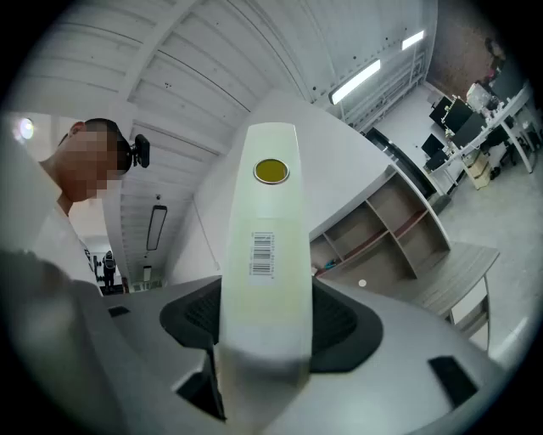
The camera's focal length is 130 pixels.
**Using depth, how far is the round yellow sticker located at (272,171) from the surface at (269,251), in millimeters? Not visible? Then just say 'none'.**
62

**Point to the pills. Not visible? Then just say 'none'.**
none

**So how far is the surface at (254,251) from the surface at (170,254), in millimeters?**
4141

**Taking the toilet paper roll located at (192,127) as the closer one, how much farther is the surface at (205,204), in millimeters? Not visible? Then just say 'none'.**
none

